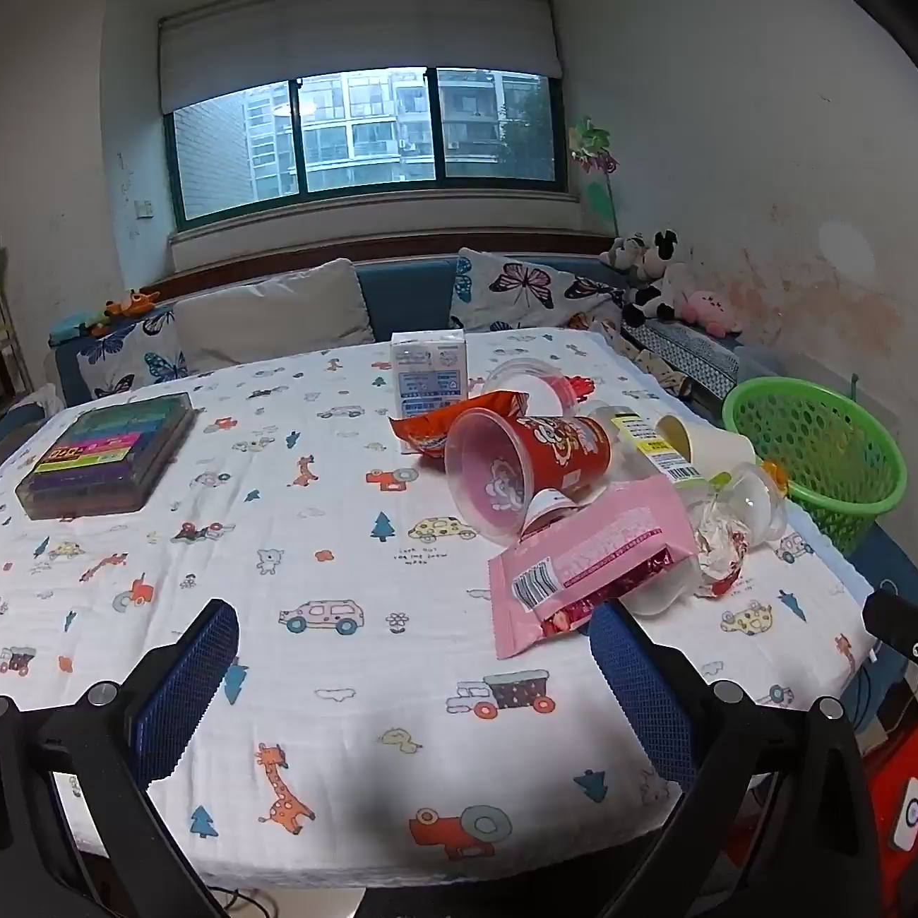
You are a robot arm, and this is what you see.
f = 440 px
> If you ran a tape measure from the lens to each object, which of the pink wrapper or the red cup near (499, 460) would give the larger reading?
The red cup.
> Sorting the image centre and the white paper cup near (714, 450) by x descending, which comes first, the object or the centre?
The object.
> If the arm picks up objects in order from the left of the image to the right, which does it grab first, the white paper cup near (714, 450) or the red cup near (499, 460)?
The red cup.
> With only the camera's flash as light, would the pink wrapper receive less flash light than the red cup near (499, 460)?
No.
